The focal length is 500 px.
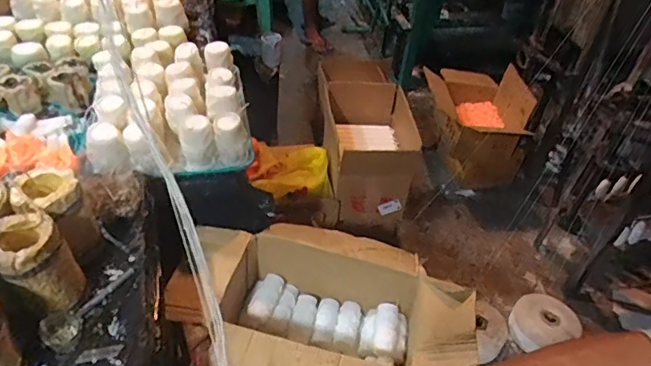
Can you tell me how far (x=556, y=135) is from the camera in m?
2.223

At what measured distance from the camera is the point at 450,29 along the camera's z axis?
265.7cm

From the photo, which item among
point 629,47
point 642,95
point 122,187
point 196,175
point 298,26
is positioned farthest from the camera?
point 298,26

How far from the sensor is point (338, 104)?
1.710m

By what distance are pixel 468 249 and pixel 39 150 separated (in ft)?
4.838

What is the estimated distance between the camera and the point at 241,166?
3.529ft

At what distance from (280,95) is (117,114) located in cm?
110.8

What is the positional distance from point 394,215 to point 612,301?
0.863 meters

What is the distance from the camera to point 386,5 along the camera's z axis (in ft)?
7.686

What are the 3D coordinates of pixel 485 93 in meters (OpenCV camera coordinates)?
(0.706, -0.392, 2.164)

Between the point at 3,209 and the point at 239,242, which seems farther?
the point at 239,242

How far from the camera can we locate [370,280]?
111.4 cm

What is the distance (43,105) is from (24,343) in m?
0.650

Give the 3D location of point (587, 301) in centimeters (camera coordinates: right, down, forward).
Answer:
(93.3, 42.0, 171.4)

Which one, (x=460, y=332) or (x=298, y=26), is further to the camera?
(x=298, y=26)

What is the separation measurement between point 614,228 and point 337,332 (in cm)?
106.1

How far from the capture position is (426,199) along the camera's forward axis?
192.5 centimetres

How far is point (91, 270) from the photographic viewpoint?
0.813 meters

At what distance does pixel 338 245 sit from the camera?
3.638 ft

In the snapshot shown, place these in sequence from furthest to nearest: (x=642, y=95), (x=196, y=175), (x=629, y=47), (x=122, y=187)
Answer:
1. (x=629, y=47)
2. (x=642, y=95)
3. (x=196, y=175)
4. (x=122, y=187)

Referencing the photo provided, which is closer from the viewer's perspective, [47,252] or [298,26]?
[47,252]

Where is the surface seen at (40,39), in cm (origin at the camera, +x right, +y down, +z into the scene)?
(-71.4, -36.1, 130.1)

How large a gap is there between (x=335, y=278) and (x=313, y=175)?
0.506m
